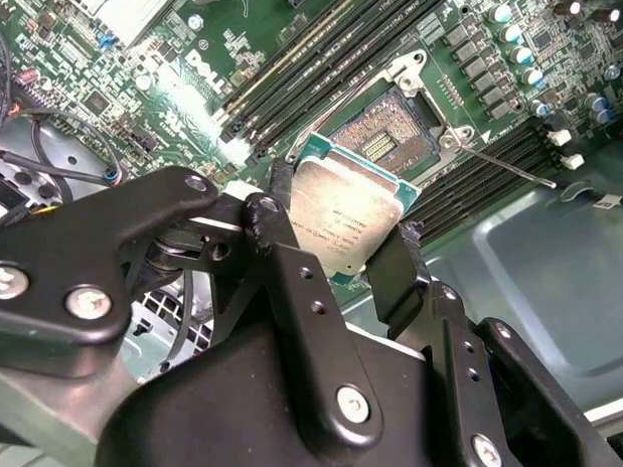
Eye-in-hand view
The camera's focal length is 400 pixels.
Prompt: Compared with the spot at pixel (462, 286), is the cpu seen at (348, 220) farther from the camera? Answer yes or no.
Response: no

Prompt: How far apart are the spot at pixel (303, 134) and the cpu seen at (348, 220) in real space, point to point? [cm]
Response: about 11.4 centimeters

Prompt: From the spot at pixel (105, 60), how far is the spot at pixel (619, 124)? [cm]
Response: about 30.9 centimeters

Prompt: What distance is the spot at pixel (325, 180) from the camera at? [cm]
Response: about 13.9 centimeters

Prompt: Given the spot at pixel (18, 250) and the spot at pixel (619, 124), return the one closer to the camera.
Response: the spot at pixel (18, 250)

